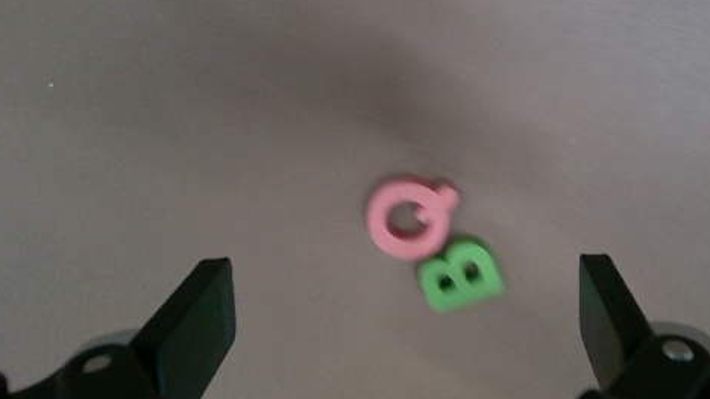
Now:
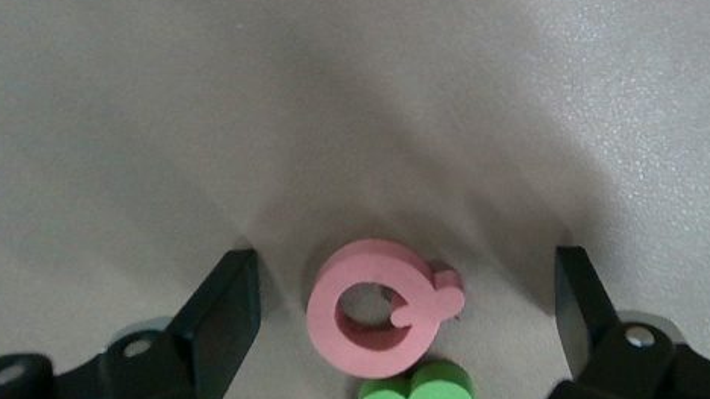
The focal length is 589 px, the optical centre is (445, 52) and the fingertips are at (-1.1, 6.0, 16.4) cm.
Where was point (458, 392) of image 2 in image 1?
[476, 248]
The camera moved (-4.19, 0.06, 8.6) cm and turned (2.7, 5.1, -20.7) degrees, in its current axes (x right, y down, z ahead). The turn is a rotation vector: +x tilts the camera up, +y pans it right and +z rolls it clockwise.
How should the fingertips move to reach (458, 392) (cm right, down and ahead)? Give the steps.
Same point in image 1: (476, 248)
Lens distortion: small
With the camera's turn undone = (476, 248) rotated by (-2.7, -5.1, 20.7) degrees = (347, 269)
Shift in y = 269 − 392 = -123 px
Pixels from centre = 269 − 52 = 217 px
Depth = (focal length × move down − pixels from centre × move ahead) ÷ shift = (589 × 0.06 − 217 × 8.6) ÷ (-123) = (35.34 − 1866.2) ÷ (-123) = -1830.86 ÷ (-123) = 14.9 cm
Right of the camera = (x − centre x) × depth ÷ focal length = (458 − 445) × 14.9 ÷ 589 = 0.3 cm
Down from the camera = (y − centre y) × depth ÷ focal length = (392 − 52) × 14.9 ÷ 589 = 8.6 cm
From the fingertips = (right, down, depth) − fingertips = (0.3, 8.6, 14.9) − (-1.1, 6.0, 16.4) = (1.4, 2.6, -1.5) cm
Between the fingers? no
